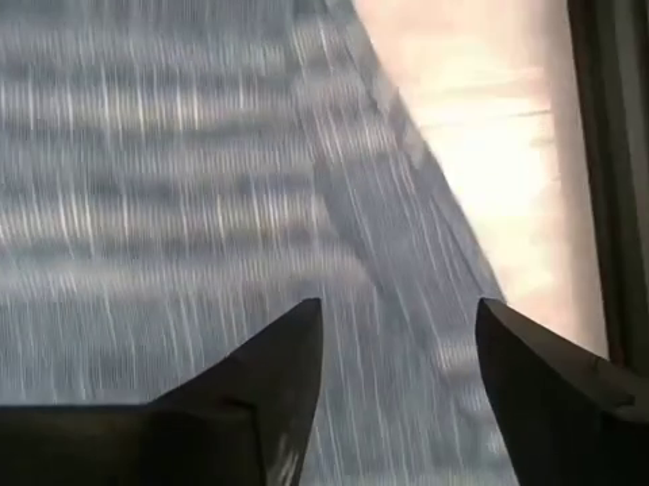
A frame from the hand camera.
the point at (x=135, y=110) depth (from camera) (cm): 13.5
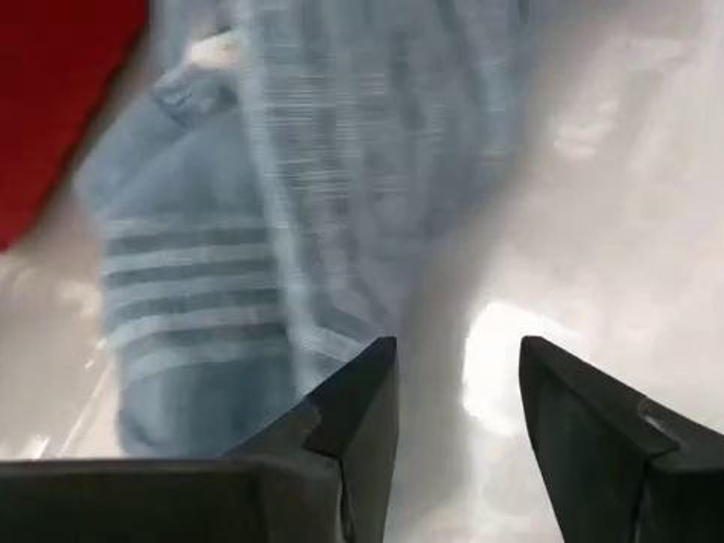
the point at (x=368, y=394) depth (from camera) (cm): 7.6
